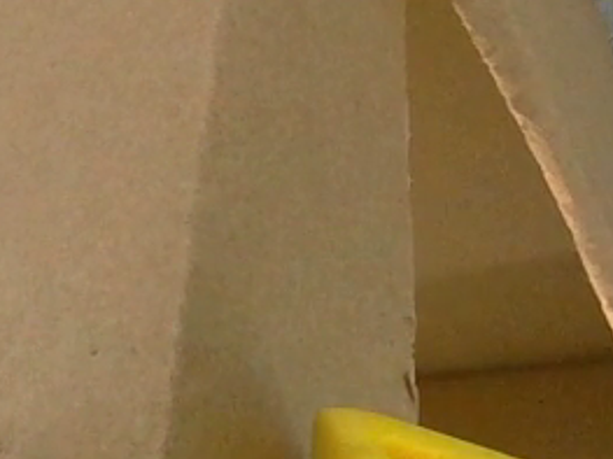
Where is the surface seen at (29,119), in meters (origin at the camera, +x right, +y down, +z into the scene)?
(-0.038, -0.015, 0.120)

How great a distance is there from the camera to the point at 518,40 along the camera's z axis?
14.1cm

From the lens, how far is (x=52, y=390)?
0.311 feet

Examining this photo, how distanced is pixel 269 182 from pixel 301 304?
0.54 inches

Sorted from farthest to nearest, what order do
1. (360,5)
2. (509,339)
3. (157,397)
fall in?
(509,339) → (360,5) → (157,397)

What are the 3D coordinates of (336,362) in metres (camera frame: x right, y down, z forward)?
(0.003, 0.015, 0.106)

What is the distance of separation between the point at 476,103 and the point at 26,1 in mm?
109

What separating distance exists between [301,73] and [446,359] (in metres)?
0.15

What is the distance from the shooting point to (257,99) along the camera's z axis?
0.10 m

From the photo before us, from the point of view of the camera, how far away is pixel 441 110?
214 millimetres

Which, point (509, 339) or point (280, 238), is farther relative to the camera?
point (509, 339)

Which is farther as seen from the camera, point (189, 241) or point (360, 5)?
point (360, 5)

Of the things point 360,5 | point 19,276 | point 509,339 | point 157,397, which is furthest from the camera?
point 509,339

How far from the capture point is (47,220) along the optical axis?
0.354ft

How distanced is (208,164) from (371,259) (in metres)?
0.03

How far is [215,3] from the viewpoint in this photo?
4.10 inches

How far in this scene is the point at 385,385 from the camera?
0.374ft

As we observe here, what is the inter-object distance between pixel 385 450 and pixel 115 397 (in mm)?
25

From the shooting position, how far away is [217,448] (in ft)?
0.29

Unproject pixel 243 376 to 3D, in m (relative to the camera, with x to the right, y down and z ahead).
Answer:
(-0.006, 0.014, 0.093)

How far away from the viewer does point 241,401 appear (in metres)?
0.09

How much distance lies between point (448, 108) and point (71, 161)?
121 mm
